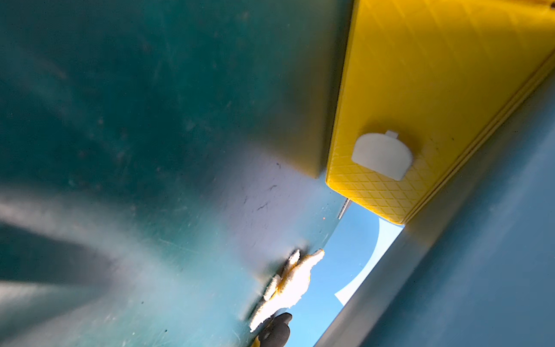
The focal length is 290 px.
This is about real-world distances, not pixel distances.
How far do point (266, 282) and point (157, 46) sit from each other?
11.46 inches

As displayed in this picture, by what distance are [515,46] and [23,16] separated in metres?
0.141

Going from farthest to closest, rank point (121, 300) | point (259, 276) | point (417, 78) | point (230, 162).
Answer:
point (259, 276) → point (417, 78) → point (230, 162) → point (121, 300)

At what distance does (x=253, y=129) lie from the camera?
0.384ft

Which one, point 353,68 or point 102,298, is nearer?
point 102,298

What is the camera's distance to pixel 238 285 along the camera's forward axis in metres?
0.216

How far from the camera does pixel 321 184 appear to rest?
30.0 centimetres

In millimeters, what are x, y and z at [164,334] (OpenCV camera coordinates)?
(-59, 78, 137)

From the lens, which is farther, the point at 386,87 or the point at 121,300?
the point at 386,87

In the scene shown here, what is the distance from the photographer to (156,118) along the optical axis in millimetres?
68

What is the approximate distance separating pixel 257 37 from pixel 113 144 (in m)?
0.053

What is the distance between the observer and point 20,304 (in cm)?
5.5

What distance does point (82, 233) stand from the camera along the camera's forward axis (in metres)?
0.063

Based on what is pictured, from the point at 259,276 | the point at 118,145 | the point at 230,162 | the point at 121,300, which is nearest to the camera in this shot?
the point at 118,145

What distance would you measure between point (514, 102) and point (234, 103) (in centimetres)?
10.9

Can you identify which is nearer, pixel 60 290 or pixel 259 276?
pixel 60 290

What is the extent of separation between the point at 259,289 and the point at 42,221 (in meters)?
0.267

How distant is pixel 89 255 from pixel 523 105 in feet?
0.502

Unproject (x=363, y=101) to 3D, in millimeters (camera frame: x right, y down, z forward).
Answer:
(44, -35, 171)

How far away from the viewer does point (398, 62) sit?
0.143m

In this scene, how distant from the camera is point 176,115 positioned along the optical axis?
0.074 m

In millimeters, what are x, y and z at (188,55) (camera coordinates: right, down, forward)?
(-22, -26, 69)

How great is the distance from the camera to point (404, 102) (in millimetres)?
159
